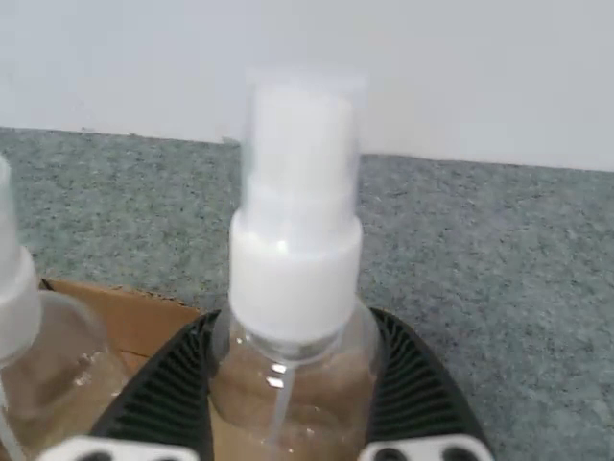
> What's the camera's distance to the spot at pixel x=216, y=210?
Approximately 27.0 cm.
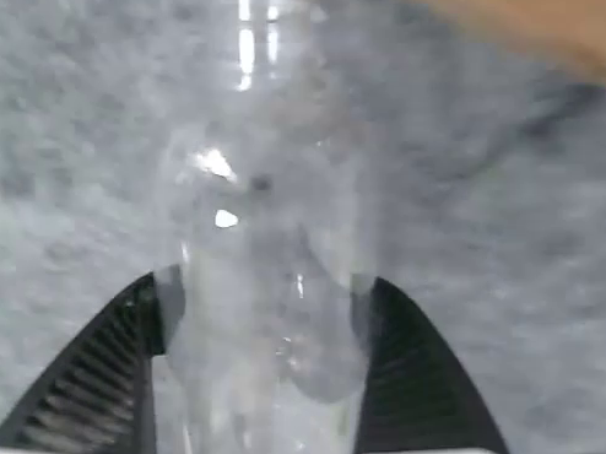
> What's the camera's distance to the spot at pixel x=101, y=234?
Approximately 13.4 cm.
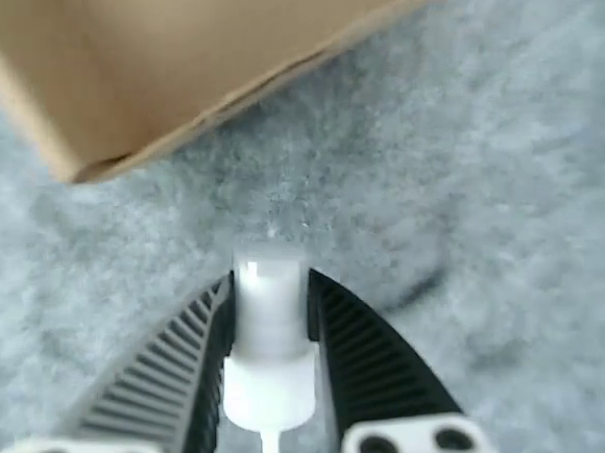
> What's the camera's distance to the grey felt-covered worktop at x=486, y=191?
Approximately 15.0 cm.
